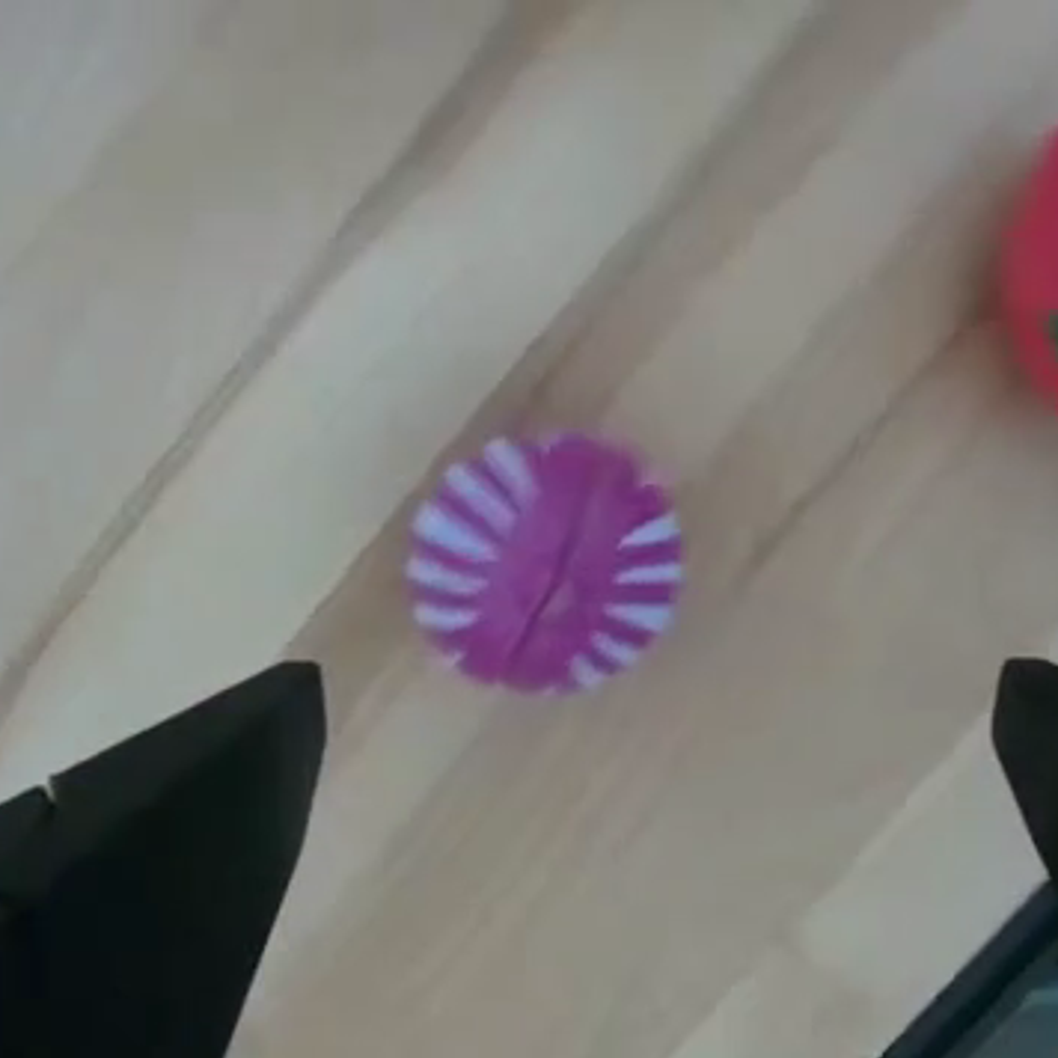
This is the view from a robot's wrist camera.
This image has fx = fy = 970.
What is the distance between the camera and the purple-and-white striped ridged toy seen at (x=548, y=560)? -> It's about 7.1 in away.
